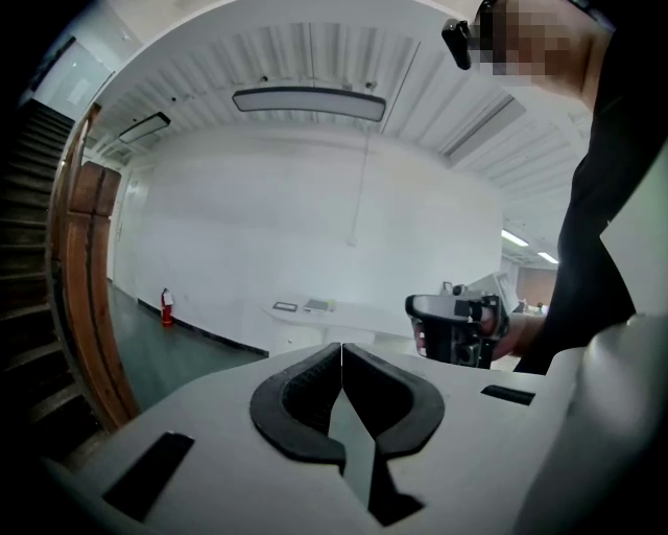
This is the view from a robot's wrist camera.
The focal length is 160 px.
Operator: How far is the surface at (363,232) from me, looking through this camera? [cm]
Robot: 140.5 cm
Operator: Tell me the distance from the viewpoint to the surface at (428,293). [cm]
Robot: 144.4 cm
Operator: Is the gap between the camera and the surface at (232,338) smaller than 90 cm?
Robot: no
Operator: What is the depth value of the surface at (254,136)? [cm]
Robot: 132.6 cm
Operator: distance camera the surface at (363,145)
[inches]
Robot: 54.0 in
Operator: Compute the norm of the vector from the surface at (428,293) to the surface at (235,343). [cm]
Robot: 206.6 cm
